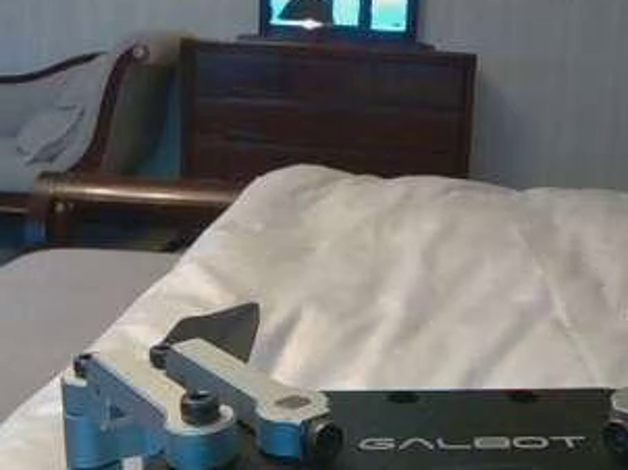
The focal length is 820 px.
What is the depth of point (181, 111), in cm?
321.4
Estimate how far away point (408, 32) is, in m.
3.663
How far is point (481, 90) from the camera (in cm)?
373.3
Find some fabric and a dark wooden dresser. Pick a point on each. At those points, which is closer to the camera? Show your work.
Fabric: pixel (387, 281), depth ≈ 100.4 cm
Dark wooden dresser: pixel (267, 105), depth ≈ 321.5 cm
Compare the depths: 100.4 < 321.5
Closer: fabric
